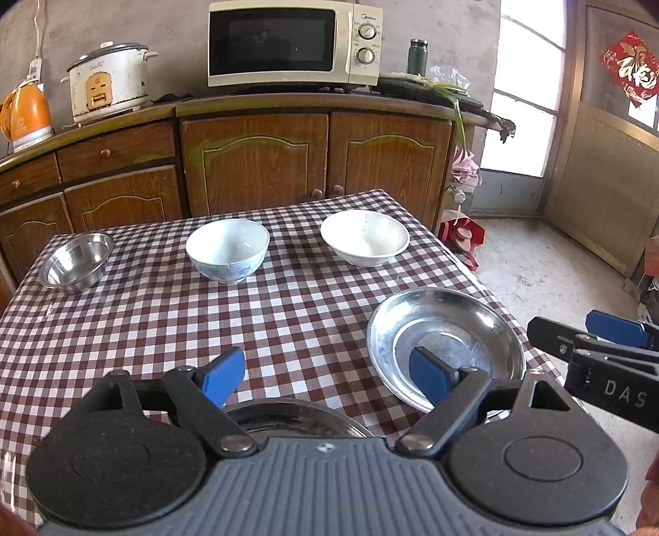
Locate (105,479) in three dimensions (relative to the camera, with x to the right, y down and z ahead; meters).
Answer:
(-0.043, 0.039, 0.038)

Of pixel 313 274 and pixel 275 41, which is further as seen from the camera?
pixel 275 41

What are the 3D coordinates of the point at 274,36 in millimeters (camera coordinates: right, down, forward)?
(-135, -618, 584)

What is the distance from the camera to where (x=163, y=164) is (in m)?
0.66

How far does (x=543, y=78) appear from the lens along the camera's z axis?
1.30 metres

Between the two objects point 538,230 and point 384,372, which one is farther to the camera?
point 538,230

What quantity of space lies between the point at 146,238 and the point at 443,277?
0.57 metres

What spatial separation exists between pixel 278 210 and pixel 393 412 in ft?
1.71

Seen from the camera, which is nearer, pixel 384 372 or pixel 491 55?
pixel 384 372

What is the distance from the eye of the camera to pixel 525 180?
1.74 m

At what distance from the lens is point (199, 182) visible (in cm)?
70.7

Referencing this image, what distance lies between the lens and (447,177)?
2.861ft

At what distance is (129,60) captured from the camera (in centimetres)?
56.2

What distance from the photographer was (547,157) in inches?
65.86

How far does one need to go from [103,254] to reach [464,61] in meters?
1.55

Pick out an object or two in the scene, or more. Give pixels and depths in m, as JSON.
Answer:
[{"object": "plain white bowl", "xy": [365, 236], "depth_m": 0.562}, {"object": "steel plate", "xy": [446, 342], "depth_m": 0.379}, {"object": "blue-patterned white bowl", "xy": [227, 248], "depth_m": 0.486}, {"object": "wooden cabinet", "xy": [255, 157], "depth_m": 0.706}, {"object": "microwave", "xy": [293, 43], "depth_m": 0.608}, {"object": "small steel bowl", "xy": [76, 262], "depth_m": 0.439}]

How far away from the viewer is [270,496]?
43mm

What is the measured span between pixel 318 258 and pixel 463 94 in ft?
2.42
